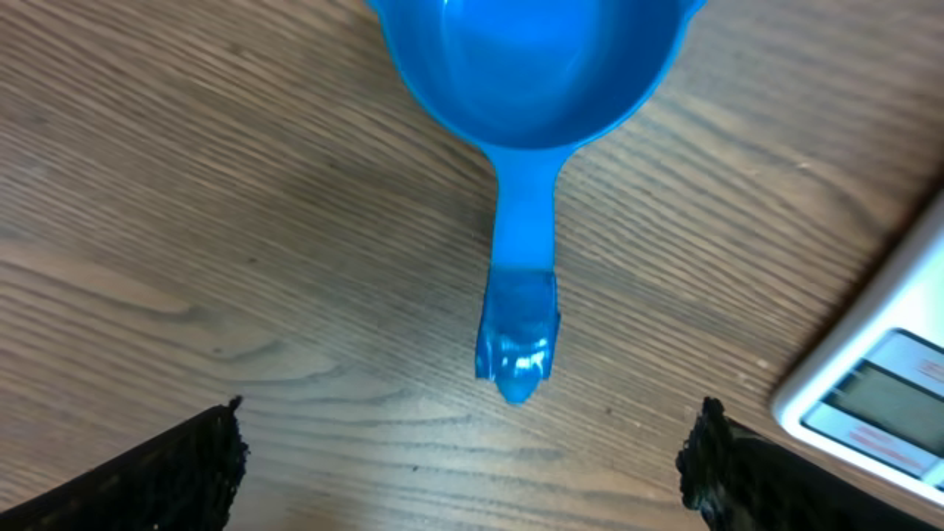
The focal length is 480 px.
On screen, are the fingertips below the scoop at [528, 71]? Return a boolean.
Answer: true
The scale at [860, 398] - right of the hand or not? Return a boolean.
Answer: true
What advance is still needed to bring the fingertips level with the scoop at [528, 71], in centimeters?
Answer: 12.4
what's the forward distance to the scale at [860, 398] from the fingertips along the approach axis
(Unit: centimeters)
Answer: 8.3
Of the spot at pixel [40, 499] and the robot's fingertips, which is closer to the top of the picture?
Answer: the robot's fingertips
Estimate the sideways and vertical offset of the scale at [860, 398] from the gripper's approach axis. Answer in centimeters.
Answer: right: 16.2; down: 6.4
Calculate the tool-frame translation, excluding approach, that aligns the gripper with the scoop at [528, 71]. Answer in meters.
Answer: right: 0.021; up: 0.059
